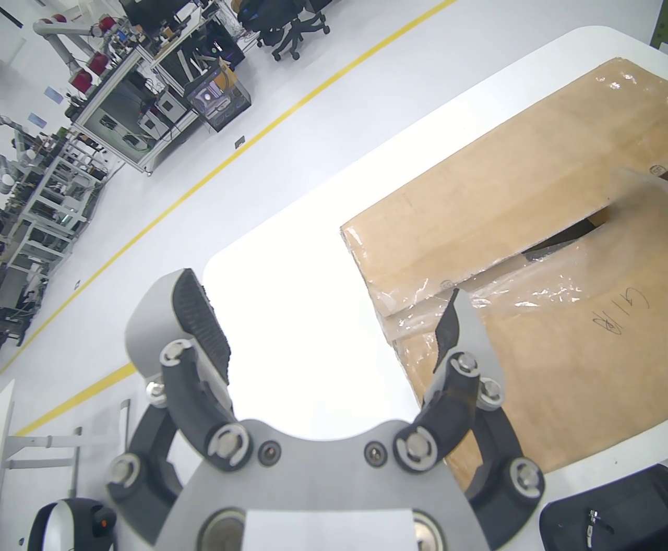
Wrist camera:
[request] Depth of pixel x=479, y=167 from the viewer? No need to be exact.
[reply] Estimated at 0.2 m.
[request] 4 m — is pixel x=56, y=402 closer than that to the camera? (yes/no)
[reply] yes
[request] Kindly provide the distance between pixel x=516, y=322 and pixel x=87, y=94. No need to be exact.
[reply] Estimated: 4.1 m.
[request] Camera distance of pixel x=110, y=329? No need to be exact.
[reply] 2.0 m from the camera.
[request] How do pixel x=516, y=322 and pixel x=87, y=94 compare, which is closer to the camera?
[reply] It's pixel x=516, y=322.
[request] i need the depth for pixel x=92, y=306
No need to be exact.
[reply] Looks like 2.4 m.
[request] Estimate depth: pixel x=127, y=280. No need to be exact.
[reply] 2.2 m.
